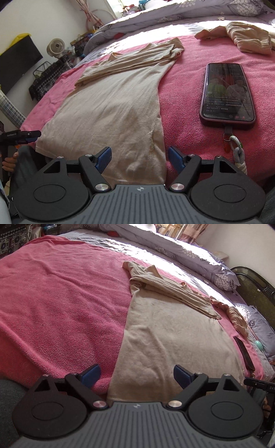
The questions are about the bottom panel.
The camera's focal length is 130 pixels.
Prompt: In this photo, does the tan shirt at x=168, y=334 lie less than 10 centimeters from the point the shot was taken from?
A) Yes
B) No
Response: B

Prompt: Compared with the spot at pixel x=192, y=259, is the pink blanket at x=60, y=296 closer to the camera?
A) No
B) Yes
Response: B

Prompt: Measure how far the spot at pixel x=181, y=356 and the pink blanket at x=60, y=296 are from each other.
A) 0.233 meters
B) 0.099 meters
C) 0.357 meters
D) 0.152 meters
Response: A

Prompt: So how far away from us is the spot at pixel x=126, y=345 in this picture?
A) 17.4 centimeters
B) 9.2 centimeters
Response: A

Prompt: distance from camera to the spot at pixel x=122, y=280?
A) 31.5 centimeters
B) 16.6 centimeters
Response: A

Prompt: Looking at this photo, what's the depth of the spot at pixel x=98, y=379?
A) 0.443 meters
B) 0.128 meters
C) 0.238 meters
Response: B

